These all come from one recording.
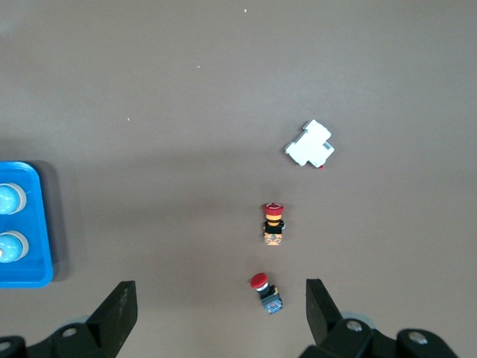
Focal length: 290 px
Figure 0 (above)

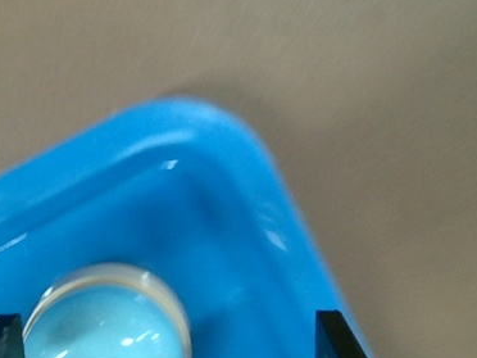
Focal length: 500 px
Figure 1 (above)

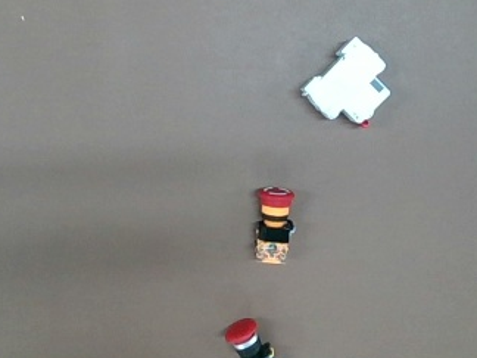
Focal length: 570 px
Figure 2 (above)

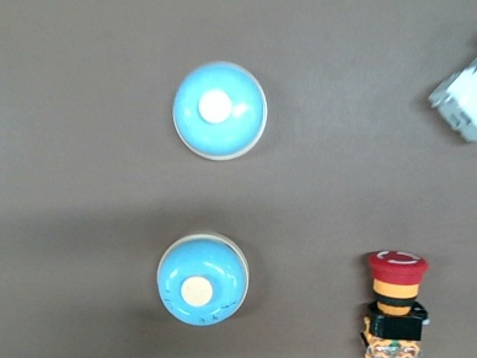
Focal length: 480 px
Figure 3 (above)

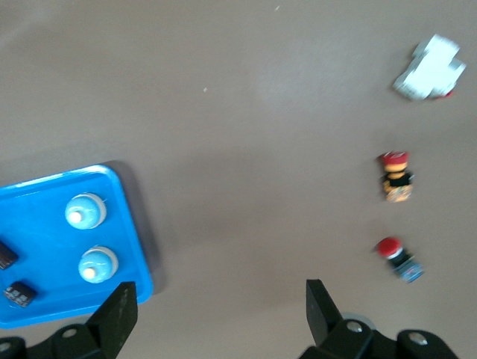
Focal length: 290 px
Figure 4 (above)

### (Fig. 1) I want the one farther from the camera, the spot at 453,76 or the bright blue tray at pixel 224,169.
The spot at 453,76

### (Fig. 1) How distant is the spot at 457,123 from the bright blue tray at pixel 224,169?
About 4.1 in

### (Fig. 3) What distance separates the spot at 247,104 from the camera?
About 11.8 in

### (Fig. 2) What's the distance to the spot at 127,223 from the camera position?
About 24.7 in

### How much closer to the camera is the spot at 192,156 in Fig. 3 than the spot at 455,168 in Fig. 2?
11.2 in

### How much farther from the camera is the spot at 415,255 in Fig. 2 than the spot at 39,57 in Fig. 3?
11.7 in

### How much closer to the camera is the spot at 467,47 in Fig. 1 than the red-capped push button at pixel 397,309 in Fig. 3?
4.0 in

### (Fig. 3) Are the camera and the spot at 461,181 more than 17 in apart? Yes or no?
No

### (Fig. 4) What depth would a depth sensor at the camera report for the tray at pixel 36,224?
About 21.0 in

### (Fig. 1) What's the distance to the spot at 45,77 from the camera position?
About 7.1 in

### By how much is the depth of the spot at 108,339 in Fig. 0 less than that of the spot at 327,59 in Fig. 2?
19.1 in

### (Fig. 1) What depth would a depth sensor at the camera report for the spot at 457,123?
About 8.2 in

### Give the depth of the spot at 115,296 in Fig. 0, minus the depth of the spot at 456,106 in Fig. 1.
-3.0 in

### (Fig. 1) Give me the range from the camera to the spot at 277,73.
About 7.6 in

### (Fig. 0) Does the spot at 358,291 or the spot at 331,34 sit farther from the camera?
The spot at 358,291

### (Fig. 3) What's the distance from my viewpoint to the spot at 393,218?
About 12.9 in

